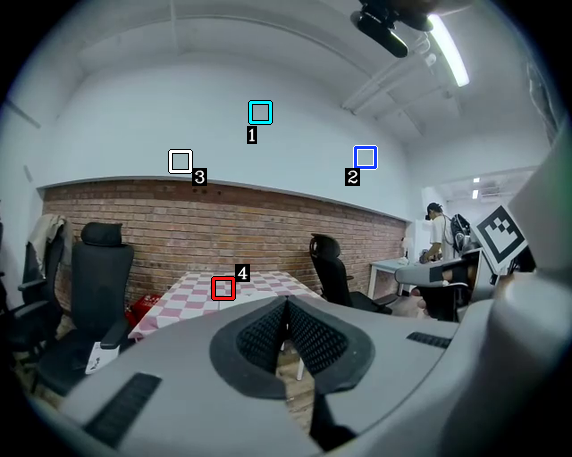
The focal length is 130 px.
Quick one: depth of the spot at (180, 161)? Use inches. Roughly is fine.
29 inches.
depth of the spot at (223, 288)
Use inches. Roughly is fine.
28 inches.
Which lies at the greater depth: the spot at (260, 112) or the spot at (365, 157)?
The spot at (365, 157).
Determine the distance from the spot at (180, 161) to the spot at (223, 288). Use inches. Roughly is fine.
36 inches.
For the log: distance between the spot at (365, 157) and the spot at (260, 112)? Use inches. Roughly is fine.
52 inches.
